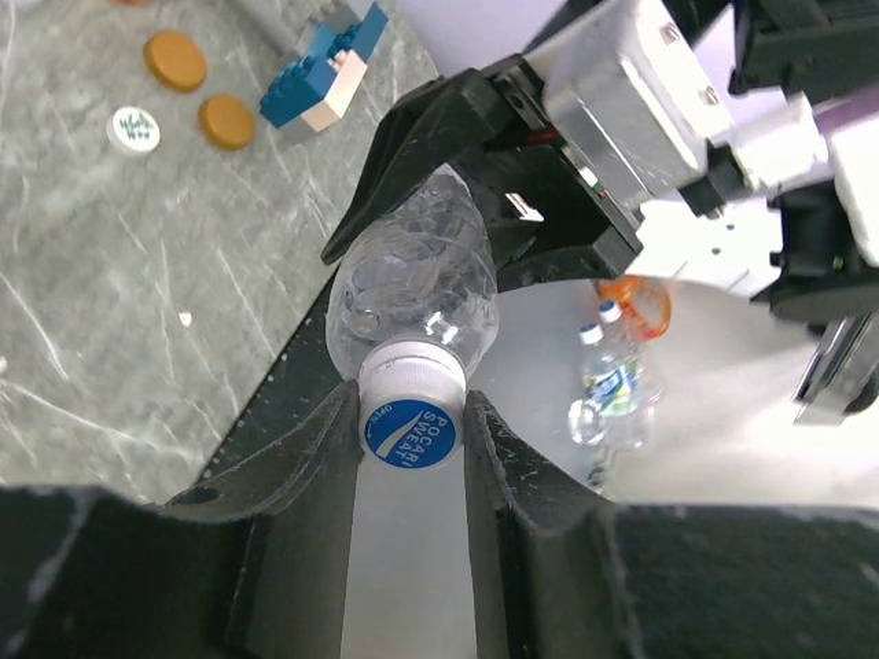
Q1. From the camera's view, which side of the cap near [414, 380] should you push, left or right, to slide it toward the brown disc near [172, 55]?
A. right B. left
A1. A

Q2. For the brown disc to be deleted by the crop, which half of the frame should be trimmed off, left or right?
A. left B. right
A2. A

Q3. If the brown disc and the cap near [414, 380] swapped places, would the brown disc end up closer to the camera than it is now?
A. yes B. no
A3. A

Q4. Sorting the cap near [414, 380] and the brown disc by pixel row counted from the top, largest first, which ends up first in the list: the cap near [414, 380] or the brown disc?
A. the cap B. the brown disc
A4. A

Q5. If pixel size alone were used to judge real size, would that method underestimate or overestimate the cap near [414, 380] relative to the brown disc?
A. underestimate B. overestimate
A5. B

